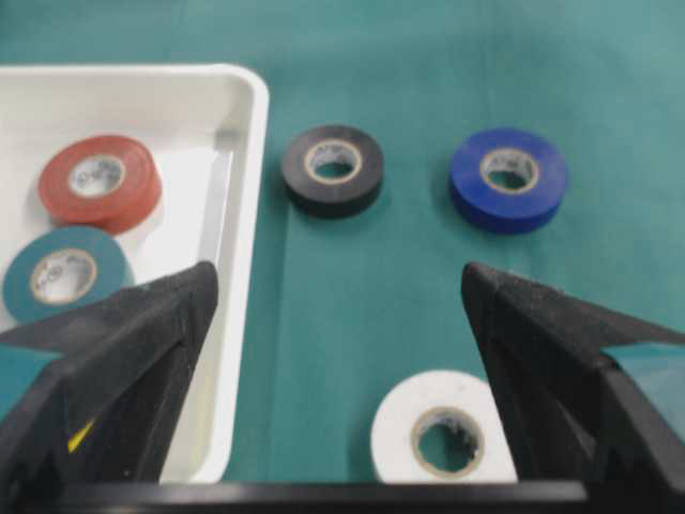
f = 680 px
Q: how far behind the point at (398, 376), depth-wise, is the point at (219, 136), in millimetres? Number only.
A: 98
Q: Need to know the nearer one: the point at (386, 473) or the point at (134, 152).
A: point at (386, 473)
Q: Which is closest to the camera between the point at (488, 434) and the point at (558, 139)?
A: point at (488, 434)
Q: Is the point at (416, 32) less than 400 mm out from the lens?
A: no
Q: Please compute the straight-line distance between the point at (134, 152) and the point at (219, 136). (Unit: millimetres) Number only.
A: 63
